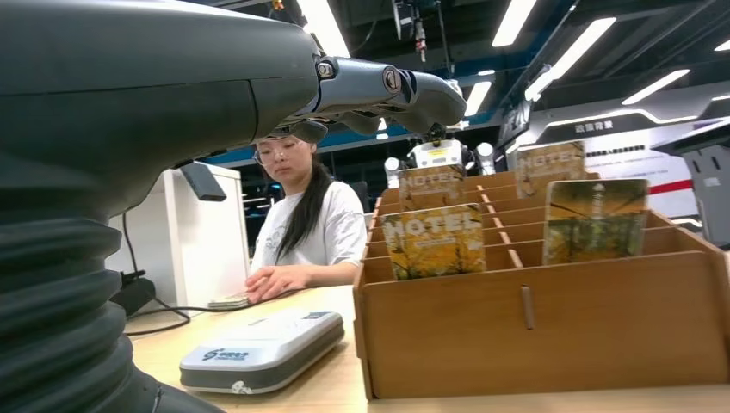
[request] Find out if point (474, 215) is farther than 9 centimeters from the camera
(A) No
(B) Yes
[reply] (B) Yes
